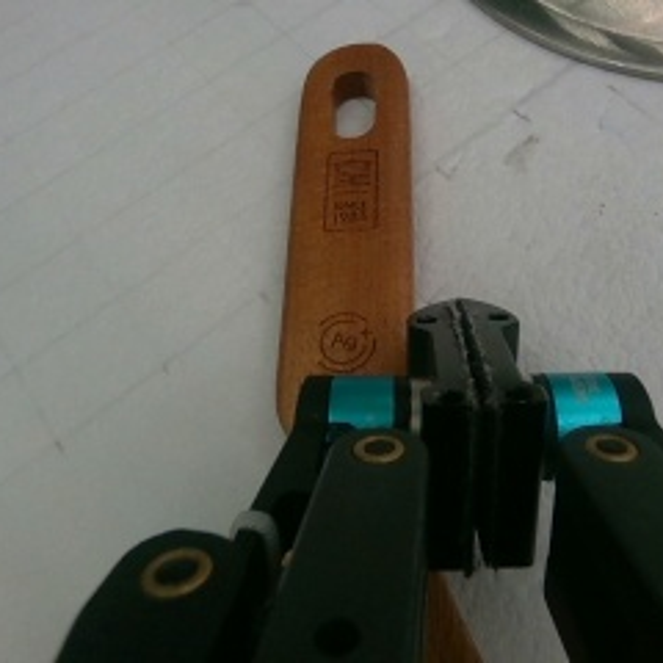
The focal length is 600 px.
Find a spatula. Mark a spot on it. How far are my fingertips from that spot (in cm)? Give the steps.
Where the fingertips would meet: at (442, 365), depth ≈ 11.2 cm
Spatula: at (349, 250), depth ≈ 11.5 cm
Forward = object depth − fingertip depth = 11.5 − 11.2 = 0.3 cm
Right of the fingertips ≈ -1.7 cm
Down from the fingertips ≈ -2.2 cm
Distance = √(forward² + right² + down²) = √(0.3² + (-1.7)² + (-2.2)²) = 2.8 cm
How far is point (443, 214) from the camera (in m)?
0.128
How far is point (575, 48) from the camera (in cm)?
14.2
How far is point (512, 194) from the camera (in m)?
0.129
